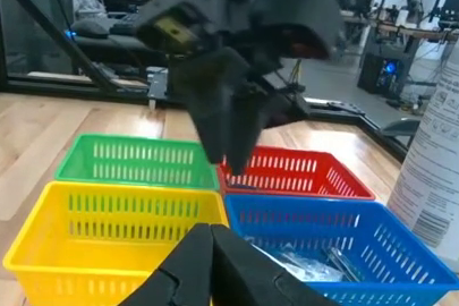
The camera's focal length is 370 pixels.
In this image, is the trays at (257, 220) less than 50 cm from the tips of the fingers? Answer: yes
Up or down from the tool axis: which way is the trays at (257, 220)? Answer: down
